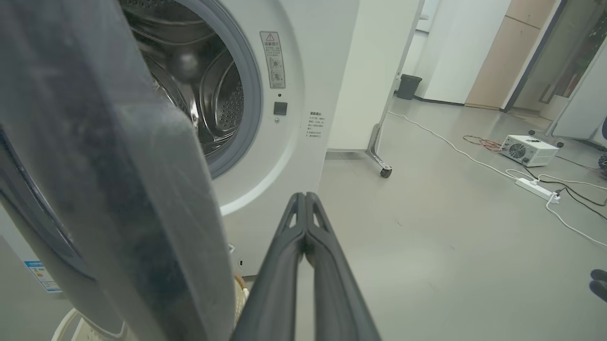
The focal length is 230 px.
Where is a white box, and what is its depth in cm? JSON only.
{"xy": [529, 150], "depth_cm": 163.9}
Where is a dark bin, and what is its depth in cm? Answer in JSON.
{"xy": [408, 86], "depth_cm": 333.7}
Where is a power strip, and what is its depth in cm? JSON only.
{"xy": [538, 190], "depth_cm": 132.2}
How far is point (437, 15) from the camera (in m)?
2.997
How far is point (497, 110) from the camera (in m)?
3.539
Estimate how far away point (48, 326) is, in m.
0.450
